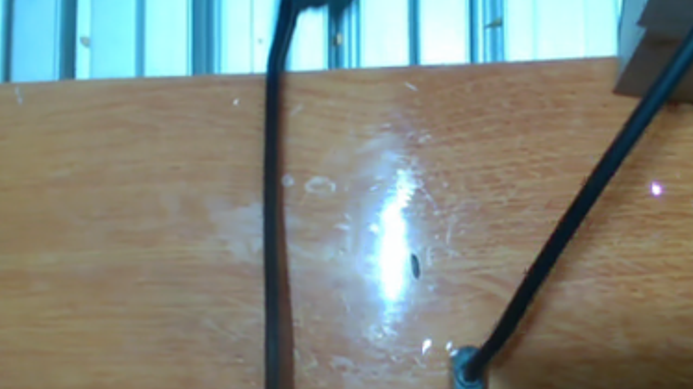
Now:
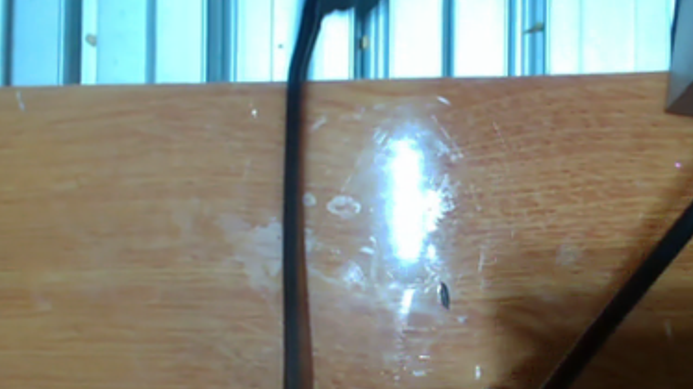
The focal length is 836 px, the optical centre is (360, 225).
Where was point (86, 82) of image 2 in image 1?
[80, 77]
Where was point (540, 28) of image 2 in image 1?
[499, 23]
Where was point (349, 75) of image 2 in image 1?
[324, 67]
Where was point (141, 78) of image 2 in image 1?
[131, 73]
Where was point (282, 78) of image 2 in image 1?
[262, 70]
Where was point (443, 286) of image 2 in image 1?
[414, 258]
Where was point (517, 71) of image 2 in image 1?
[479, 60]
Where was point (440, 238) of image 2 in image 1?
[410, 213]
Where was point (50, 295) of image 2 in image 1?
[46, 275]
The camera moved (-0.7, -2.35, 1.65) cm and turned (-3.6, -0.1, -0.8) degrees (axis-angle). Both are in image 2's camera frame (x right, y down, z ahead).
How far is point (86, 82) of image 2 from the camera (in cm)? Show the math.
In image 1: (80, 77)
Lens distortion: small
Corrected for the turn = (80, 77) rotated by (3.6, 0.1, 0.8) degrees = (80, 18)
Parallax in y = 18 - 82 = -64 px
Pixels from centre = 18 - 225 = -207 px
Depth = (focal length · move down - pixels from centre · move ahead) / parallax = (836 · (-2.35) - (-207) · 1.65) / (-64) = (-1964.6 - (-341.55)) / (-64) = -1623.05 / (-64) = 25.4 cm
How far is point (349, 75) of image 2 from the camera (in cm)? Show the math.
In image 1: (324, 67)
Lens distortion: small
Corrected for the turn = (324, 67) rotated by (3.6, 0.1, 0.8) degrees = (328, 11)
Parallax in y = 11 - 75 = -64 px
Pixels from centre = 11 - 225 = -214 px
Depth = (focal length · move down - pixels from centre · move ahead) / parallax = (836 · (-2.35) - (-214) · 1.65) / (-64) = (-1964.6 - (-353.1)) / (-64) = -1611.5 / (-64) = 25.2 cm
